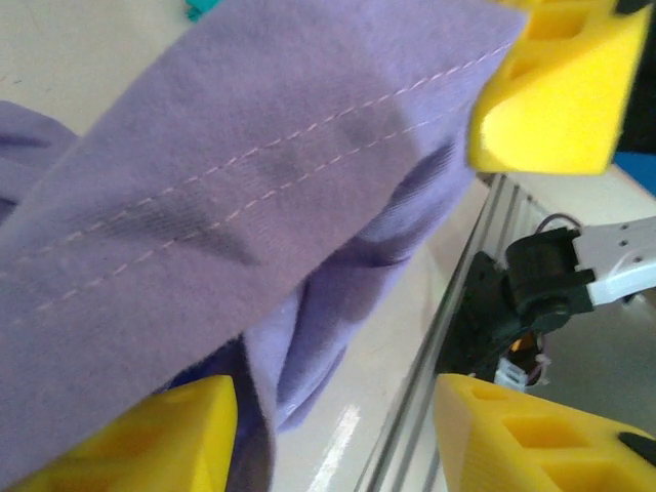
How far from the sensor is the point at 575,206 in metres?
0.67

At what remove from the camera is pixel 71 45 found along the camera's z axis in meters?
0.43

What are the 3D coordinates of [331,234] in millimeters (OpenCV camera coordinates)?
(0, -2, 67)

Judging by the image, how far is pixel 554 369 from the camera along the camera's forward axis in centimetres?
51.2

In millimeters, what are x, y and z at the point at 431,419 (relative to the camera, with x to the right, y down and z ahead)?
(102, 173, 398)

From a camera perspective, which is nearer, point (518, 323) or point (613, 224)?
point (613, 224)

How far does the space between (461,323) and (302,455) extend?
239 mm

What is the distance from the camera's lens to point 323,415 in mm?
353

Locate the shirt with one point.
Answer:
(226, 185)

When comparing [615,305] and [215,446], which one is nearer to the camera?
[215,446]

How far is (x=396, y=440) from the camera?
1.219ft

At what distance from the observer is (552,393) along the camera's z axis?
0.49 m

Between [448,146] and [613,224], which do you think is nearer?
[448,146]

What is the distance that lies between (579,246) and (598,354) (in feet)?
0.93

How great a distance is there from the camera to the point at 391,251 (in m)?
0.10

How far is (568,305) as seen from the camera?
380mm

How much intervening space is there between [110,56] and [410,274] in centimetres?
42.0

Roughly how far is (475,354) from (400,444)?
0.462 ft
